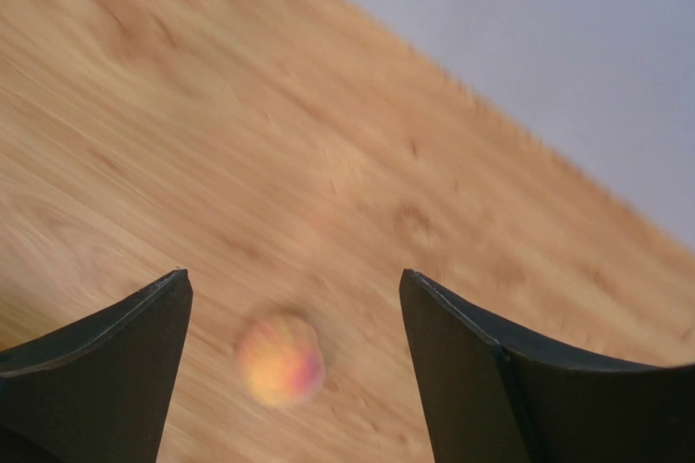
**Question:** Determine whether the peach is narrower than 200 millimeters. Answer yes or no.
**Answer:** Yes.

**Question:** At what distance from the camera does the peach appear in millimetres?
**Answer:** 385 millimeters.

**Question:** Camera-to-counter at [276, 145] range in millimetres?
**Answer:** 403 millimeters.

